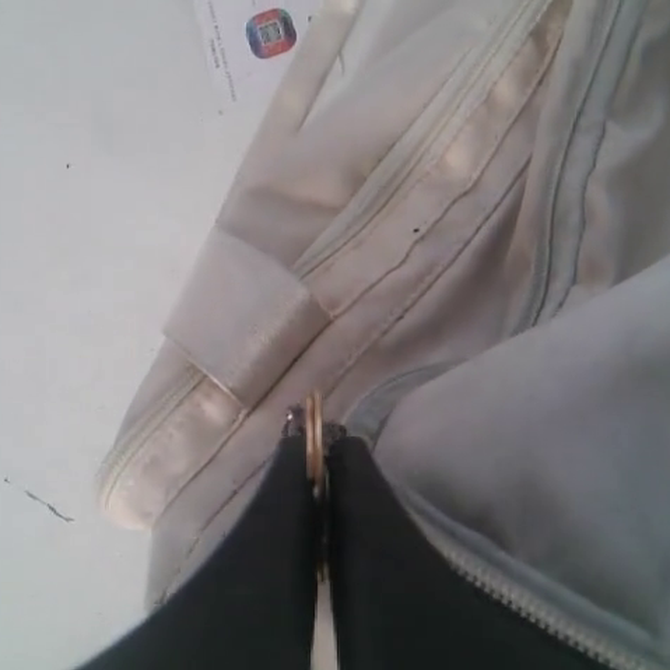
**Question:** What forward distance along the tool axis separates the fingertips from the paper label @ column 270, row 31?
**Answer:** 28.4 cm

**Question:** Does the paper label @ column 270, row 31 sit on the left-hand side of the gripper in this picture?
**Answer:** yes

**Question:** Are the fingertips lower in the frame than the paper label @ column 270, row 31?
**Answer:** yes

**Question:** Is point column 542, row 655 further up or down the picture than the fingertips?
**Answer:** down

